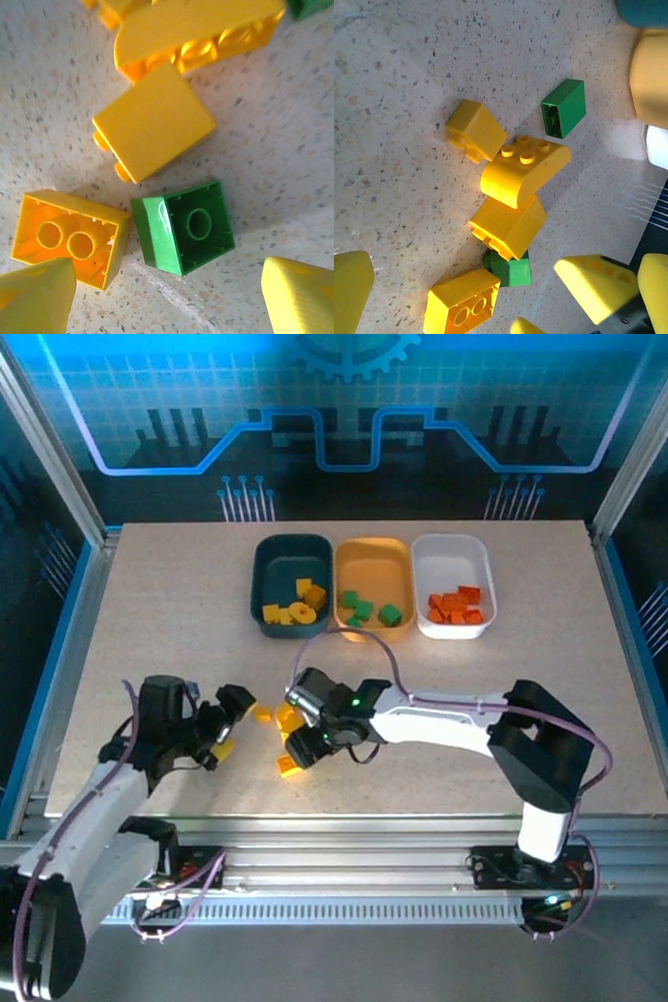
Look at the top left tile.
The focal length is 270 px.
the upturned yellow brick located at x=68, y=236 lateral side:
left
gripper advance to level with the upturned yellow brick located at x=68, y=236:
2.9 centimeters
